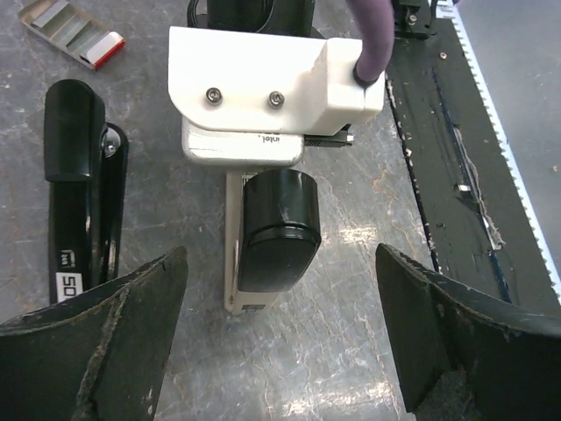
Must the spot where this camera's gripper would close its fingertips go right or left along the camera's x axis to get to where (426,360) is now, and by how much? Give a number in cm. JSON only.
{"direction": "right", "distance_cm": 4.2}

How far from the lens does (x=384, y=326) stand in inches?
10.81

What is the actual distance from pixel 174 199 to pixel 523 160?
357mm

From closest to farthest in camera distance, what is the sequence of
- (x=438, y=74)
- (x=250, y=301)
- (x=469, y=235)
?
(x=250, y=301) → (x=469, y=235) → (x=438, y=74)

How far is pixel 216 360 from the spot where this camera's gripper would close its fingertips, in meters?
0.13

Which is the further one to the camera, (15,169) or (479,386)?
(15,169)

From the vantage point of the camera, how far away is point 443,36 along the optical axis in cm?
40.4

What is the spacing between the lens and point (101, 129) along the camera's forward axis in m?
0.22

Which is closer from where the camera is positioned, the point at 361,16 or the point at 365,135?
the point at 361,16

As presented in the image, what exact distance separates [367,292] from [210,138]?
21.3cm

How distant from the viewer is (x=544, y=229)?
0.34 metres

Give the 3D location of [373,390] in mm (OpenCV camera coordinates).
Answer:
(66, 135, 256)

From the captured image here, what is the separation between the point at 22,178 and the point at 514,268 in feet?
1.38

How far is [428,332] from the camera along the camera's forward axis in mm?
96

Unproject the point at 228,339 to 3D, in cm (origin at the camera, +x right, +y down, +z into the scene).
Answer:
(-4.1, 9.2, 24.7)

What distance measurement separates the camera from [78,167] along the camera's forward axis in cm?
20.2

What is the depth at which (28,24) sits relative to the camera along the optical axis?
0.956 feet

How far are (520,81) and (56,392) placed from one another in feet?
1.67

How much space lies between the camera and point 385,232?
0.996 ft

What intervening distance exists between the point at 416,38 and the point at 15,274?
44.3cm

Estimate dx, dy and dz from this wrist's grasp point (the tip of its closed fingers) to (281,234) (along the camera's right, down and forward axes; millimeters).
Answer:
(1, -12, -37)

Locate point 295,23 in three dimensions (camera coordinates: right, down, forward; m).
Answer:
(0.005, -0.094, 0.171)

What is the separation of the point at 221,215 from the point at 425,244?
182 millimetres

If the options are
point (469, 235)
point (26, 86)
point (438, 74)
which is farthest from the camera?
point (438, 74)

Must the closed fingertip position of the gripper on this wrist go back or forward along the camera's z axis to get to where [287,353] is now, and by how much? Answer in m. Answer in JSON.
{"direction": "forward", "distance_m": 0.103}

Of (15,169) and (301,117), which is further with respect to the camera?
(15,169)

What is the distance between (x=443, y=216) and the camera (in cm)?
32.1
